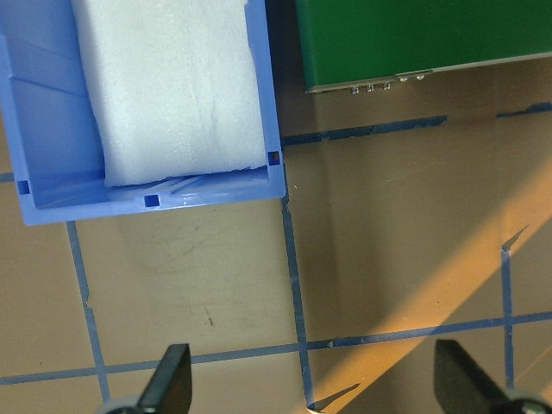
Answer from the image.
What's the camera's distance to point (54, 166)? [m]
=> 0.32
Say the depth of point (457, 397). [m]
=> 0.13
quick q: point (532, 187) under 0.2 m from the cam? Return a boolean.
=> false
What distance separates point (12, 145) from the camera? [m]
=> 0.29
Tell me if point (373, 187) is farther away than point (52, 61). Return a boolean.
=> true
Depth reading at point (356, 231)? [m]
=> 0.44
